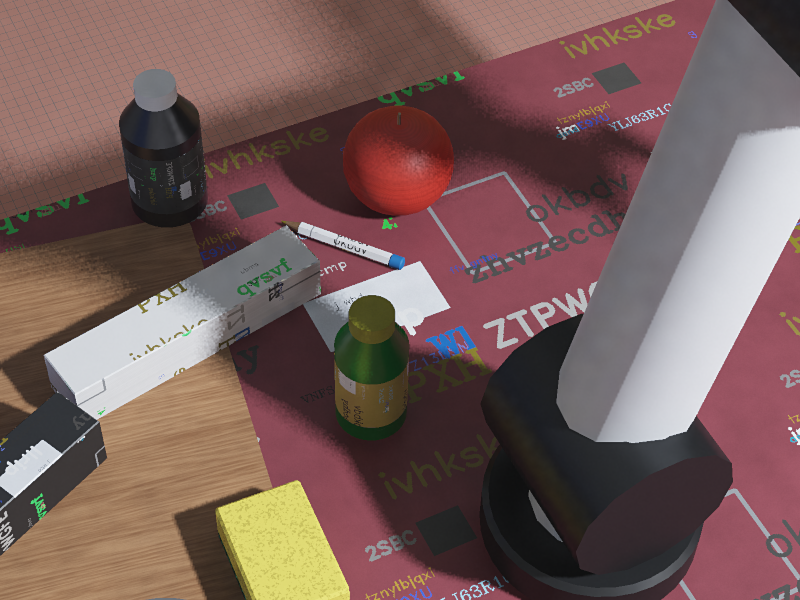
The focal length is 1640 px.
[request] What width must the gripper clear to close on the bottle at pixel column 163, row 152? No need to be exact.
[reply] The bottle at pixel column 163, row 152 measures 6cm across.
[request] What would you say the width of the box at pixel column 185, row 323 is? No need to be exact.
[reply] The real-world width of the box at pixel column 185, row 323 is close to 6cm.
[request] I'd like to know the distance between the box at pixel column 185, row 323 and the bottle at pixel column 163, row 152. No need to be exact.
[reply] The real-world distance between the box at pixel column 185, row 323 and the bottle at pixel column 163, row 152 is approximately 13cm.
